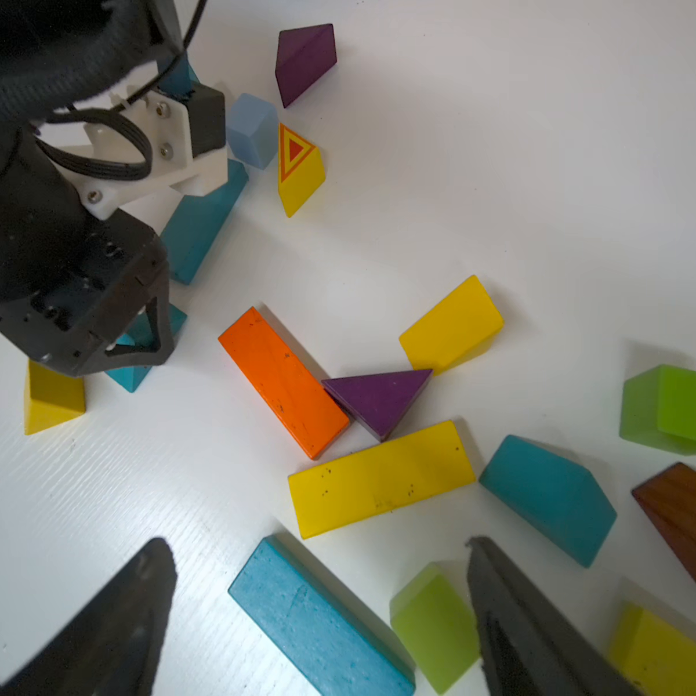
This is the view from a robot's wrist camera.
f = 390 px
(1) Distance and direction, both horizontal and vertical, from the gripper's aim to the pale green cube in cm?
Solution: right 4.9, down 8.3
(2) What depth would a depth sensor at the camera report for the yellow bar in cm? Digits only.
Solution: 19.9
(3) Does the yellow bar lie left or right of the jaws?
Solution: right
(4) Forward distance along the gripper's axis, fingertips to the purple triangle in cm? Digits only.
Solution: 10.2
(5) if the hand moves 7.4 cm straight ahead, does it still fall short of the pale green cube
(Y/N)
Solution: N
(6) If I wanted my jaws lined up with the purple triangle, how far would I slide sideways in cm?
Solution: right 3.4
